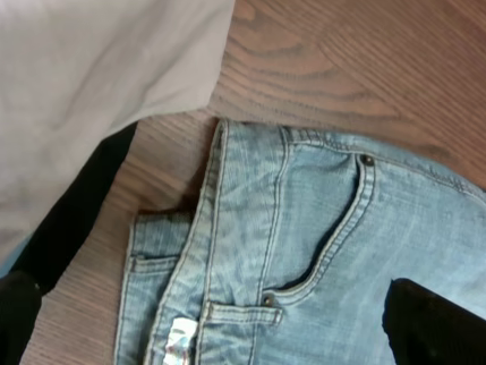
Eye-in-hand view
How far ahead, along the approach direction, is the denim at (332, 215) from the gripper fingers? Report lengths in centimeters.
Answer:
13.8cm
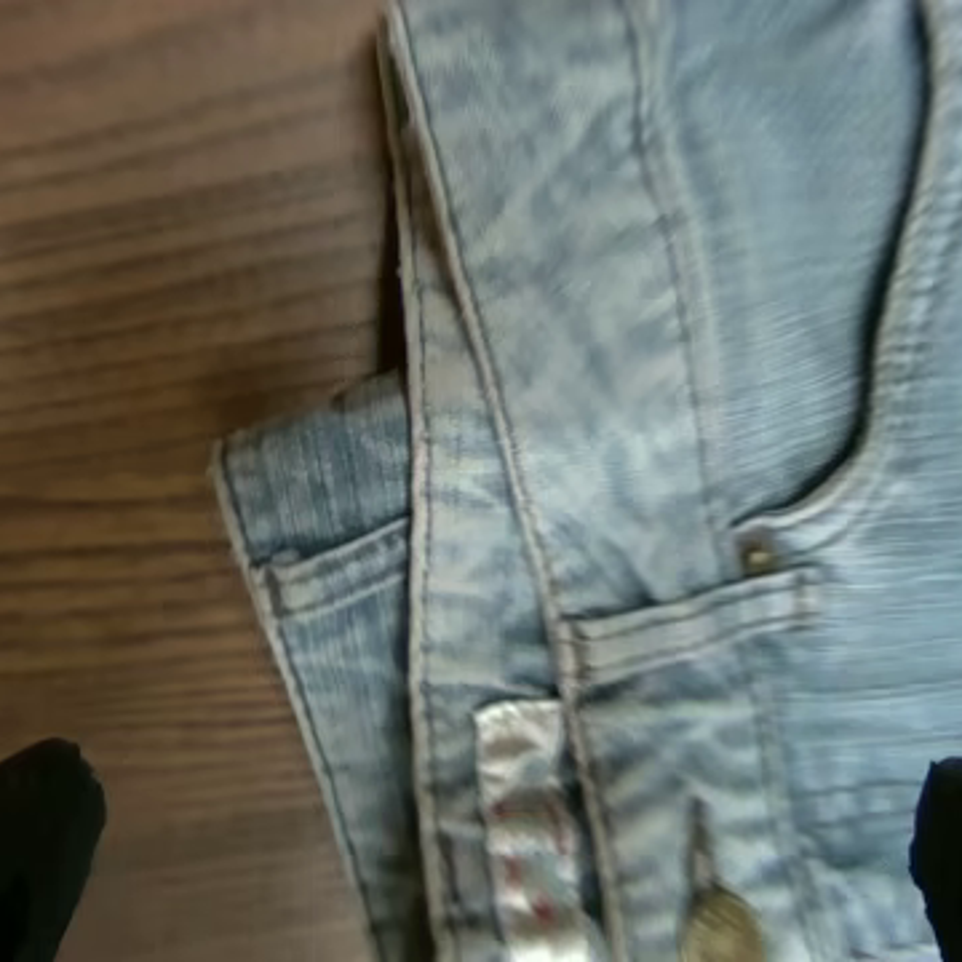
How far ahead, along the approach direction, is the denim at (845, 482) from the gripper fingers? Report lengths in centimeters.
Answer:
9.9cm
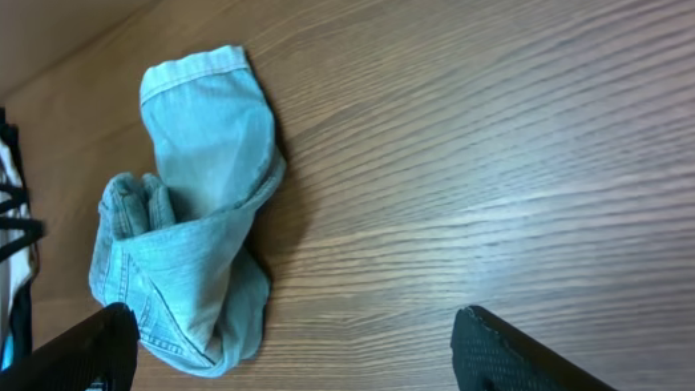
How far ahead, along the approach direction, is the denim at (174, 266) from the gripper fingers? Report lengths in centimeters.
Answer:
20.8cm
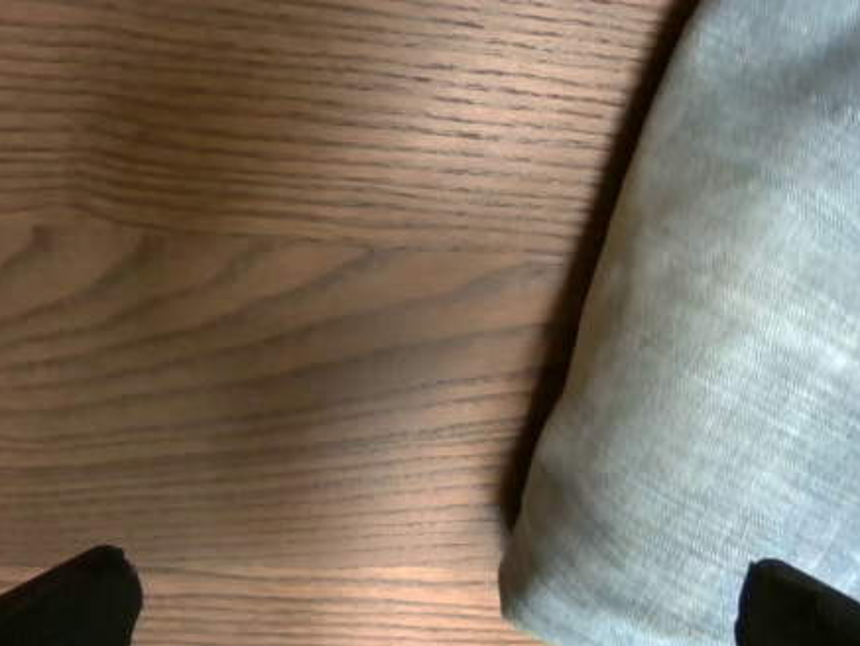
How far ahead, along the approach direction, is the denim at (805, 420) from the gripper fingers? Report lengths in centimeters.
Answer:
9.4cm
